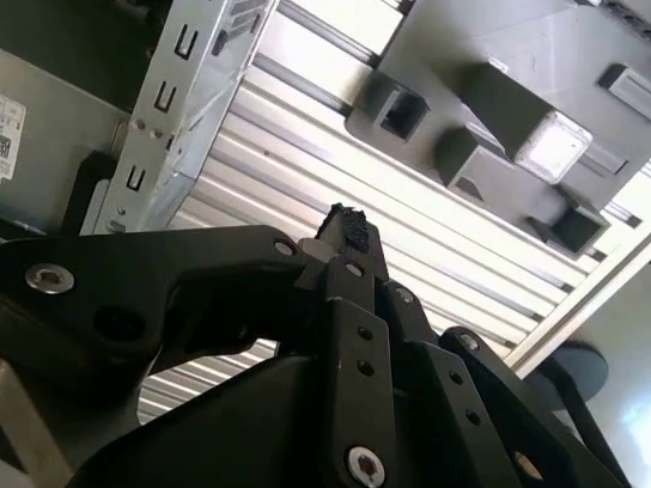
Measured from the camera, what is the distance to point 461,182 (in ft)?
1.158

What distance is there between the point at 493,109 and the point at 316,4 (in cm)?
13.6

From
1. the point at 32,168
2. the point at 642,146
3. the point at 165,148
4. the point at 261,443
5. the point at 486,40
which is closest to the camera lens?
the point at 261,443

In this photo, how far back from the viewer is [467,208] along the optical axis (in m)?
0.389

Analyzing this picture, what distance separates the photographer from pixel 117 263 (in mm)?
80

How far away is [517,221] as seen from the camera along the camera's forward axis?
0.387 m

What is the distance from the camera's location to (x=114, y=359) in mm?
64

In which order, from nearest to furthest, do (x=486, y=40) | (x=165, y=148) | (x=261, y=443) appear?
(x=261, y=443) → (x=165, y=148) → (x=486, y=40)

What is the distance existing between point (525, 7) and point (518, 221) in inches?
6.33

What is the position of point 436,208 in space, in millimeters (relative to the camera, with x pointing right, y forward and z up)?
(91, 389, 29)

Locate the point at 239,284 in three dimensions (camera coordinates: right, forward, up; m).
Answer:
(-0.018, 0.098, -0.008)

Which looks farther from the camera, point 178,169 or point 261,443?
point 178,169

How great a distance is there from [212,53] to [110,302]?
5.43 inches

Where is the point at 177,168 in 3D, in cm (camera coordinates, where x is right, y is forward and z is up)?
(-10.8, 34.9, 5.6)

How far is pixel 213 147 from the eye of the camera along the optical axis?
366mm

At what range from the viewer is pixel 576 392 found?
1549mm

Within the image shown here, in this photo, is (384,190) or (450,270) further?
(450,270)

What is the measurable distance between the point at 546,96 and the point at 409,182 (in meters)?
0.115

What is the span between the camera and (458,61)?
0.325 metres

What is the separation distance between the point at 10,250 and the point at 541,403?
10.3 cm

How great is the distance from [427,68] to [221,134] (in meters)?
0.158

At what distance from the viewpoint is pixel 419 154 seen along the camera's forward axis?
36.0cm

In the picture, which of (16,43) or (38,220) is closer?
(16,43)
